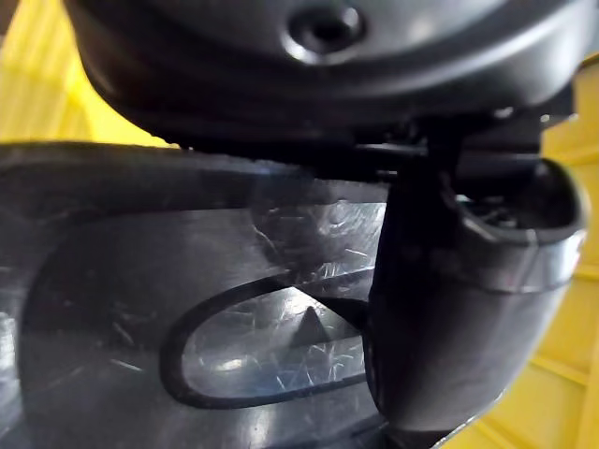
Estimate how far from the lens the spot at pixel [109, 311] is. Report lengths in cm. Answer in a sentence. From the viewpoint of this photo, the spot at pixel [109, 311] is 6.9cm away.
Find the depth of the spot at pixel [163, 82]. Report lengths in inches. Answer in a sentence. The estimated depth of the spot at pixel [163, 82] from the camera is 1.8in.
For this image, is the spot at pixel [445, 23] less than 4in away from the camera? yes
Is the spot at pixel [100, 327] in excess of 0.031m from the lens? yes
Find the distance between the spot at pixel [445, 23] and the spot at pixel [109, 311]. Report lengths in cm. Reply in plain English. Straight-line distance, the spot at pixel [445, 23] to the spot at pixel [109, 311]: 8.9cm.
